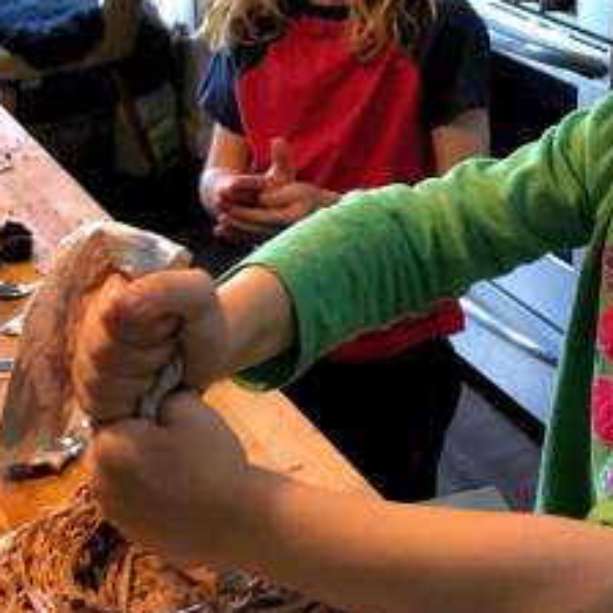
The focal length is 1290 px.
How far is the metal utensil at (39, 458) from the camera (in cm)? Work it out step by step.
Edges: (1, 474), (85, 443)
Actual span ≈ 6.7 cm
Span in pixels = sqrt((85 - 1)^2 + (474 - 443)^2) = 90 px
Depth = focal length * actual span / span in pixels = 1290 * 6.7 / 90 = 96.0 cm
